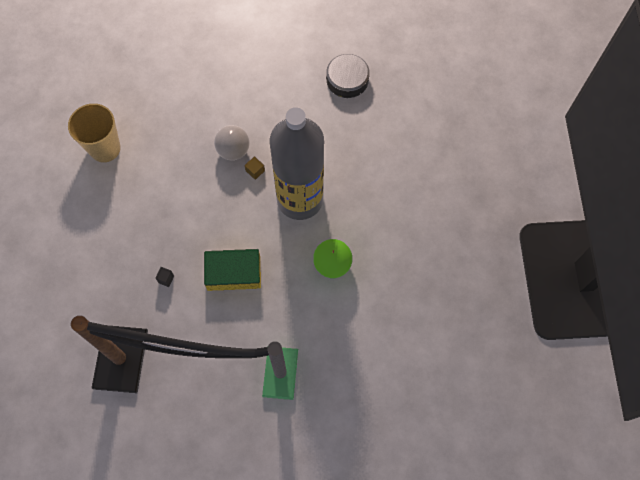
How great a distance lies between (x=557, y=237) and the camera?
1422mm

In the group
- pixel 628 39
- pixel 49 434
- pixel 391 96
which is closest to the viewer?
pixel 628 39

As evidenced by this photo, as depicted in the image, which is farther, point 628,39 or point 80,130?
point 80,130

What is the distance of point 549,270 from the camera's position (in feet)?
4.593

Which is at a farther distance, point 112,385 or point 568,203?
point 568,203

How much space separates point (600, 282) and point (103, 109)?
3.030 ft

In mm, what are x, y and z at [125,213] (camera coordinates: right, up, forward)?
(-364, 50, 1447)

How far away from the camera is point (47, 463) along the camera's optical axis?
1.290 m

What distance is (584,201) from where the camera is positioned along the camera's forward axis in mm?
1312

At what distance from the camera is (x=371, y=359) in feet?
4.437

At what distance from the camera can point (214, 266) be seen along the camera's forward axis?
1370mm

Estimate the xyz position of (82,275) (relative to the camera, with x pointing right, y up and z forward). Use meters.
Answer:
(-0.431, -0.064, 1.405)

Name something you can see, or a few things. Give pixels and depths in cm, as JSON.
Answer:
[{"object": "monitor", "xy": [607, 219], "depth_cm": 121.8}, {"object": "bottle", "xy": [298, 165], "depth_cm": 122.7}]

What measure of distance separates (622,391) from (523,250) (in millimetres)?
320

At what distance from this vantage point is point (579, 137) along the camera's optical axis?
1.319 m

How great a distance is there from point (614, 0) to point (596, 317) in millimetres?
697

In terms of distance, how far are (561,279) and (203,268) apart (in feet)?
2.127

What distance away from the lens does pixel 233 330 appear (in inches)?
53.93
